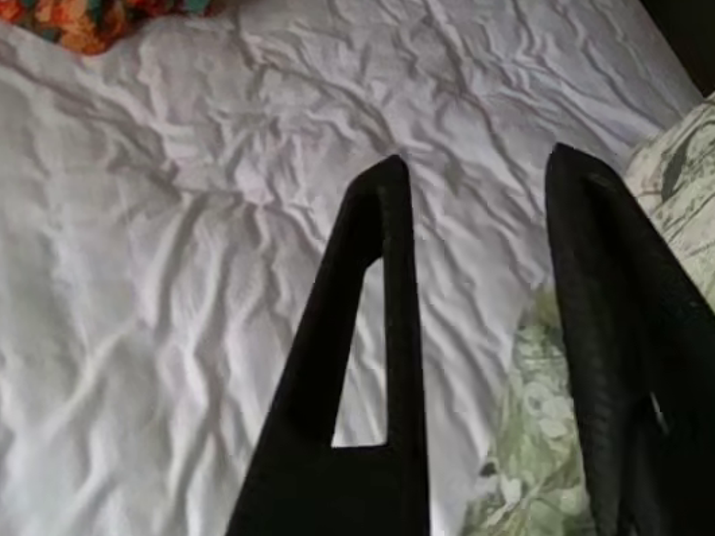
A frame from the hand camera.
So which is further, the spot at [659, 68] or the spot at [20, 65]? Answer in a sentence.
Depth comparison of the spot at [659, 68] and the spot at [20, 65]: the farther is the spot at [659, 68].
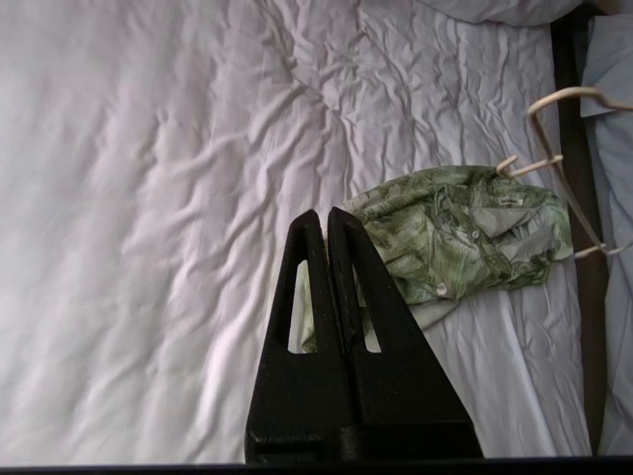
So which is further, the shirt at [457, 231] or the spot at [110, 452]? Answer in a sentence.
Depth comparison of the shirt at [457, 231] and the spot at [110, 452]: the farther is the shirt at [457, 231].
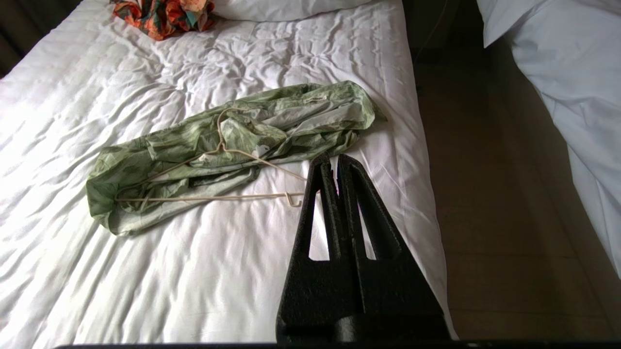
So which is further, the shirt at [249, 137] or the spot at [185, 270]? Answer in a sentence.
Depth comparison of the shirt at [249, 137] and the spot at [185, 270]: the farther is the shirt at [249, 137].
